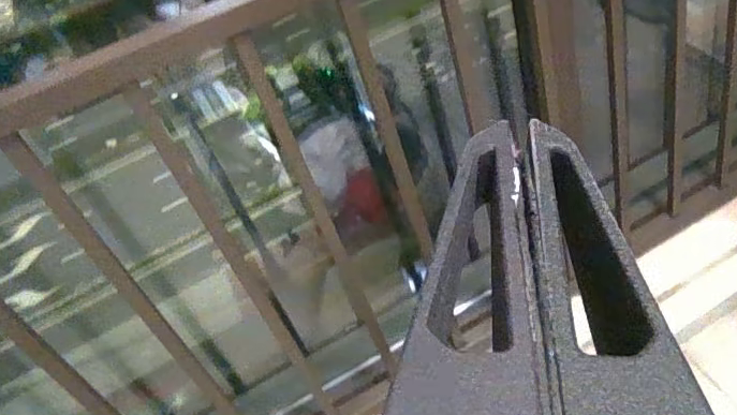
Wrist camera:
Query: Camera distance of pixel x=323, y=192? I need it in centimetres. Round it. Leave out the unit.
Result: 105
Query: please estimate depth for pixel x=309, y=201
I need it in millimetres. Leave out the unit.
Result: 1042
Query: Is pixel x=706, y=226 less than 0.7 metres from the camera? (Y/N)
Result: N
